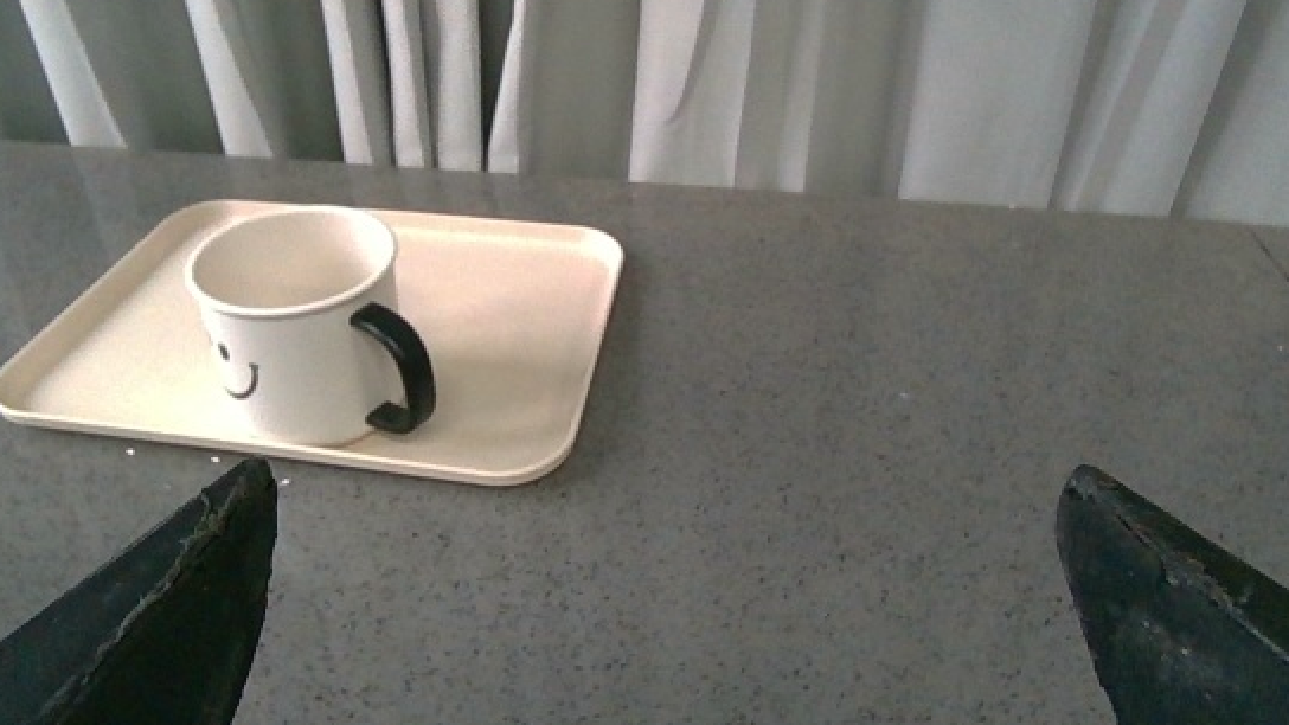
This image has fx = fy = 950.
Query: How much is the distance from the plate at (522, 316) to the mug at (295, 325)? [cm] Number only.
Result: 17
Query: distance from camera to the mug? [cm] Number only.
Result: 40
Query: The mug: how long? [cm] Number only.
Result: 12
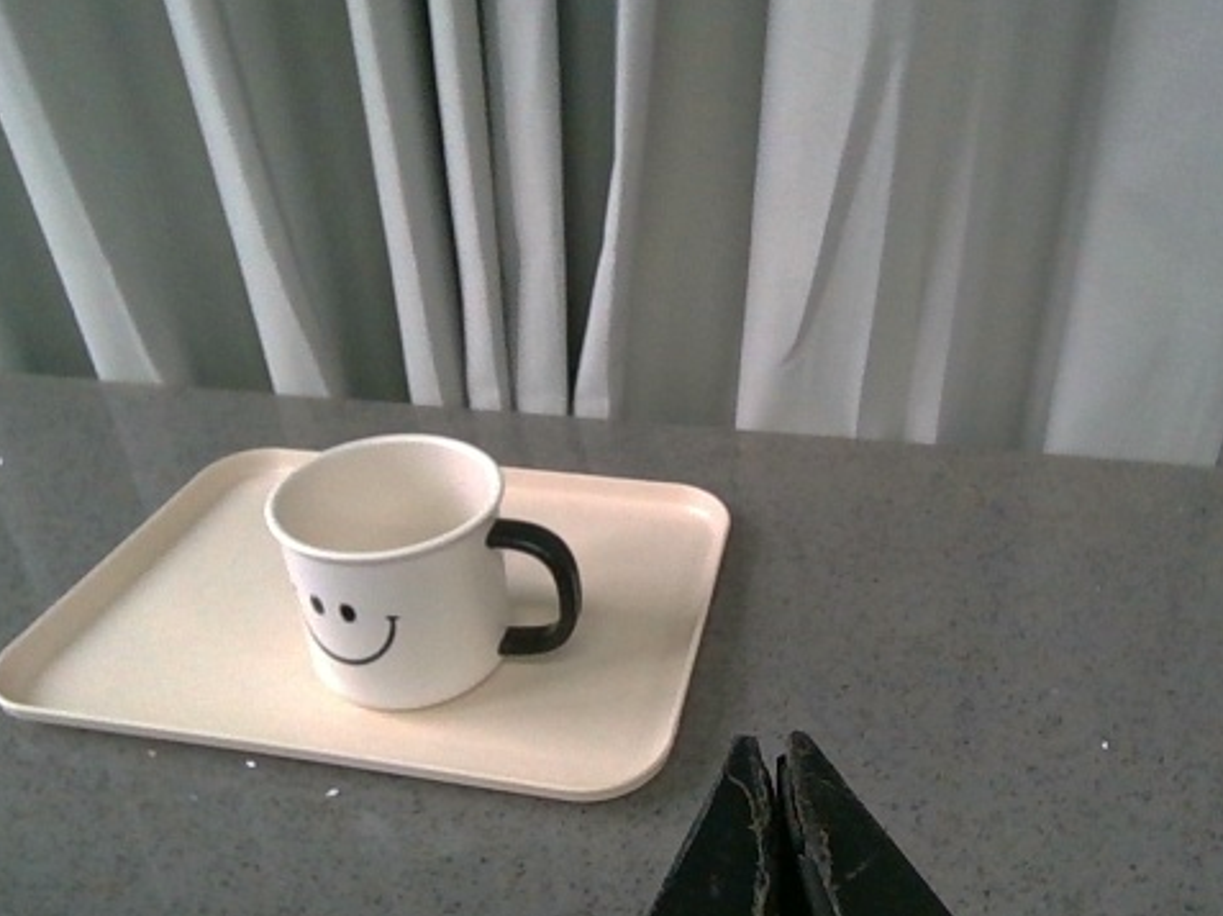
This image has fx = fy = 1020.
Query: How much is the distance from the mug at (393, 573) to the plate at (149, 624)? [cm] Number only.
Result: 18
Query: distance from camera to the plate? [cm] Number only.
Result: 49
